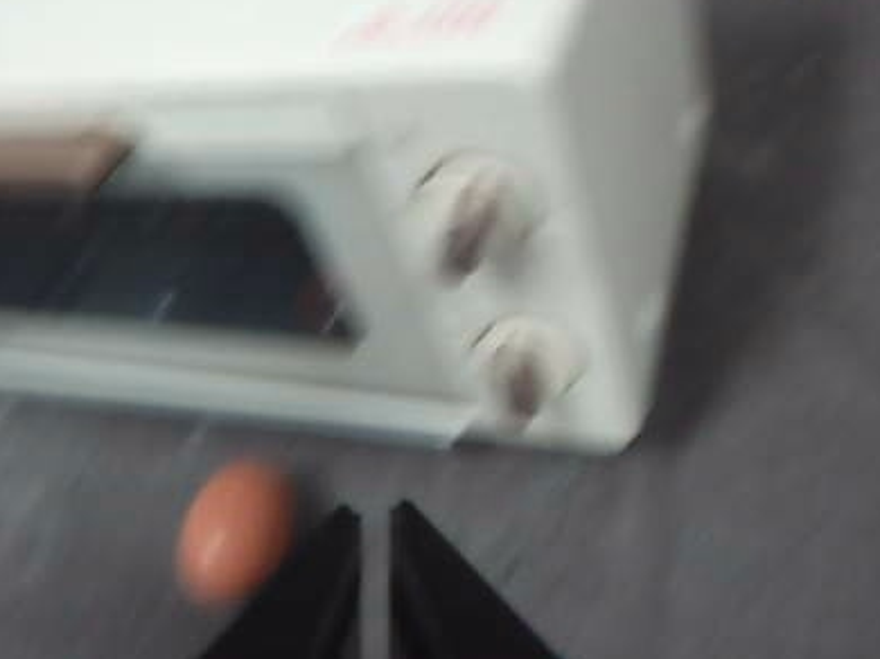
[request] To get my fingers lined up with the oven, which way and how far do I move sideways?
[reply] Left by 4.2 cm
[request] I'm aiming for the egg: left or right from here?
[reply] Left
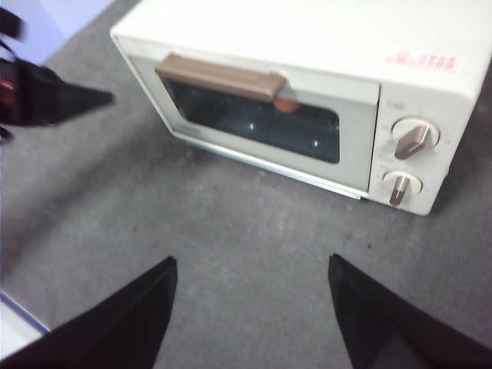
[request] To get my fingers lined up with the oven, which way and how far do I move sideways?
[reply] Right by 4.8 cm
